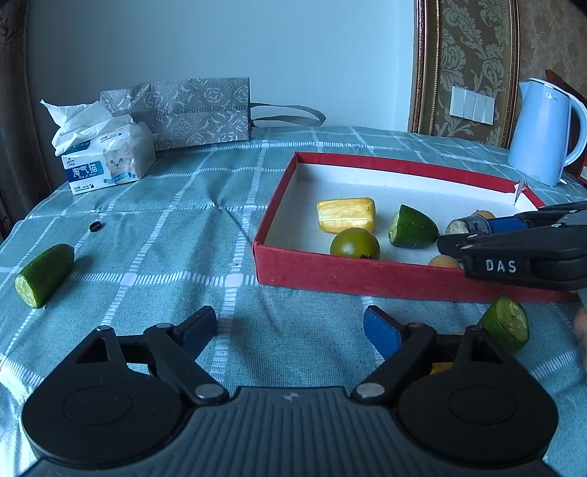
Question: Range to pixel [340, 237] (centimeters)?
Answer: 17.7

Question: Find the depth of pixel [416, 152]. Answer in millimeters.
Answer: 442

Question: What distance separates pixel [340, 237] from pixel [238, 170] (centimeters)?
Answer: 22.8

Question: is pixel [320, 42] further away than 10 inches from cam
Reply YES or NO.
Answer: YES

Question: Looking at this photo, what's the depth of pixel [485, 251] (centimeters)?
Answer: 12.1

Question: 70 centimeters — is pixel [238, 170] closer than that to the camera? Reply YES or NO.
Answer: YES

